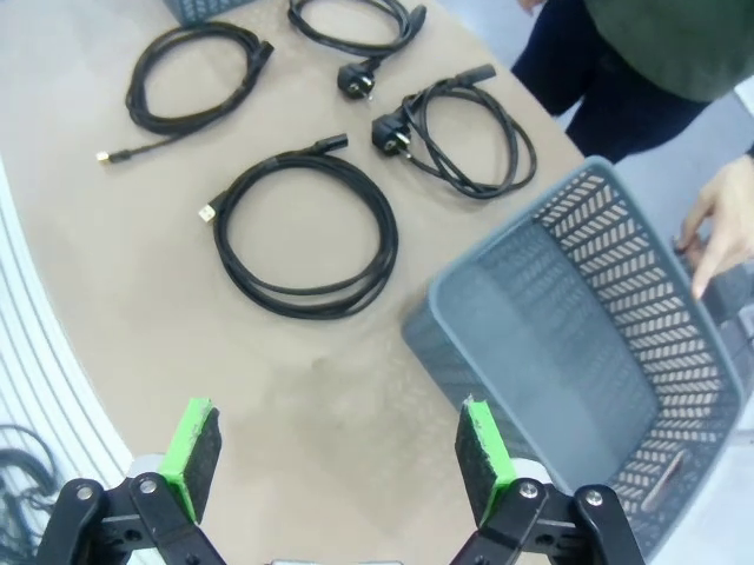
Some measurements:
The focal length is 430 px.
[request] Check whether the width of the plug near (391, 132) is under 2 inches. Return a boolean.
[reply] True
[request] I'd like to know the distance between the basket near (569, 324) and the plug near (391, 132). Roughly is fine.
[reply] 11 inches
[request] Estimate the camera's range to the plug near (391, 132). Roughly is fine.
[reply] 16 inches
